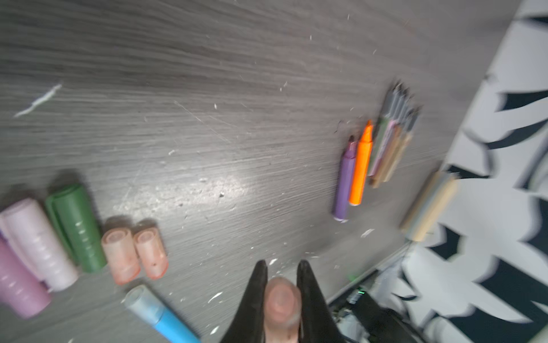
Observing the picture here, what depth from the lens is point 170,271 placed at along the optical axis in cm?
17.3

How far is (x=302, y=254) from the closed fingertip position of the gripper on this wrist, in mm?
210

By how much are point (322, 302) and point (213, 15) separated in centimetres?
15.0

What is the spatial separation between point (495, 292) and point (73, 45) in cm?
85.8

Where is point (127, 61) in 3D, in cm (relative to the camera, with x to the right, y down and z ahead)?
(-8.5, -5.2, 10.5)

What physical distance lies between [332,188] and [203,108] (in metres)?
0.192

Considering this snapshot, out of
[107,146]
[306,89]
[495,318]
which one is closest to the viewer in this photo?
[107,146]

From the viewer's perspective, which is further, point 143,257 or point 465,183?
point 465,183

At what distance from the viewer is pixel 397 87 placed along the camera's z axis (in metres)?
0.248

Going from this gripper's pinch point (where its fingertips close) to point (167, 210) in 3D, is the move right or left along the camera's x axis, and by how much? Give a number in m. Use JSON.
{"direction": "left", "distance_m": 0.088}

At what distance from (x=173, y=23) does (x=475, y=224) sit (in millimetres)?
750

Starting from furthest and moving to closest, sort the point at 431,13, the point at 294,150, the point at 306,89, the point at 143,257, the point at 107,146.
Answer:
1. the point at 431,13
2. the point at 294,150
3. the point at 306,89
4. the point at 143,257
5. the point at 107,146

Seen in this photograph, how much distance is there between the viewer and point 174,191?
0.147 metres

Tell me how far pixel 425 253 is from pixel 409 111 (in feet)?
1.809

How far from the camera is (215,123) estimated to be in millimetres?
144

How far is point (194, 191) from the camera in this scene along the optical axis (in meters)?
0.155

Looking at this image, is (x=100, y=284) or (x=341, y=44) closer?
(x=100, y=284)

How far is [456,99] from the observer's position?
38.7 centimetres

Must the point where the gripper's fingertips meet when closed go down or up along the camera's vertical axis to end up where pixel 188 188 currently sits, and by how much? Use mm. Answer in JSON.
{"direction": "up", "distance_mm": 33}

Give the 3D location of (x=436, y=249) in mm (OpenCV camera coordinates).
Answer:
(486, 252, 598)

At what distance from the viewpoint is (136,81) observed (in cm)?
11.0

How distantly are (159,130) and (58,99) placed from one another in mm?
45

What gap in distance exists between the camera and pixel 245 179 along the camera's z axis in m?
0.178

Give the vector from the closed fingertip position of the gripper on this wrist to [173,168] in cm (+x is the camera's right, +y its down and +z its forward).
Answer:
(-7.8, -4.8, 4.5)

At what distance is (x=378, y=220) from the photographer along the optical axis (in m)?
0.401

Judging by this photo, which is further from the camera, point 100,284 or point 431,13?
point 431,13

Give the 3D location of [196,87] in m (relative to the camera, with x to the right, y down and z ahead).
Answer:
(-0.057, -0.048, 0.128)
